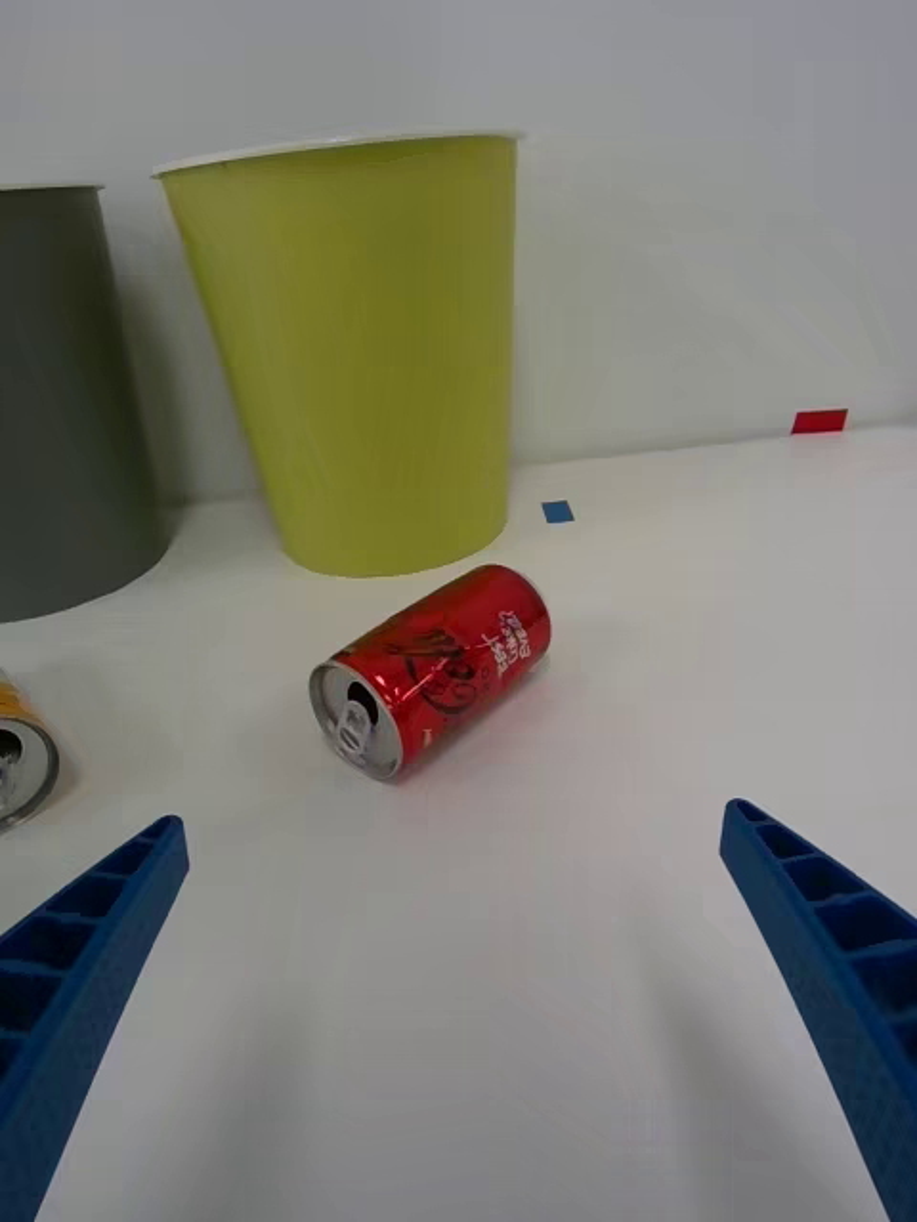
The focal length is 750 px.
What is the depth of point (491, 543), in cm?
49.4
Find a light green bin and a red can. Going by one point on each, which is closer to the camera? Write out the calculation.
Light green bin: pixel (363, 337), depth ~ 38.2 cm
Red can: pixel (400, 690), depth ~ 28.2 cm
Depths: 28.2 < 38.2
Answer: red can
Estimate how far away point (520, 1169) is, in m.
0.180
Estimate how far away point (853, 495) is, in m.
0.509
